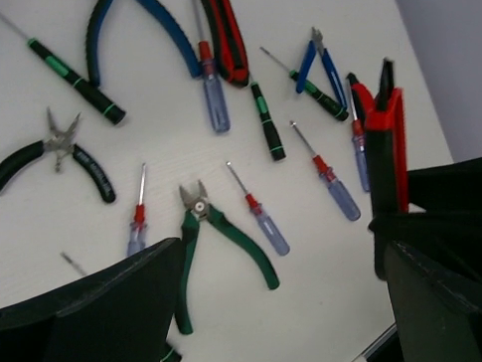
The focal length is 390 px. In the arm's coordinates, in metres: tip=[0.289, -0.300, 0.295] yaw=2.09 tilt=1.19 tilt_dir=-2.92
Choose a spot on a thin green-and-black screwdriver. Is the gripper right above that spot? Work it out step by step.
Thin green-and-black screwdriver: pixel (330, 105)
Where the gripper would land: (124, 269)
Error right in the image ≈ 0.232 m
Error up in the image ≈ 0.220 m
Image right, in the arm's axes = (cos(yaw), sin(yaw)) = (cos(2.09), sin(2.09)) = (-0.496, 0.868)
Image up, in the arm's axes = (-sin(yaw), cos(yaw)) = (-0.868, -0.496)
Move = error right · image right + error up · image up = 0.232 · (-0.496, 0.868) + 0.220 · (-0.868, -0.496) = (-0.306, 0.092) m
Goal = tip + move = (0.289, -0.300) + (-0.306, 0.092) = (-0.017, -0.208) m
Distance to move = √((-0.306)² + 0.092²) = 0.320 m
Lined up (within 0.02 m)? 0.320 ≥ 0.02, so no
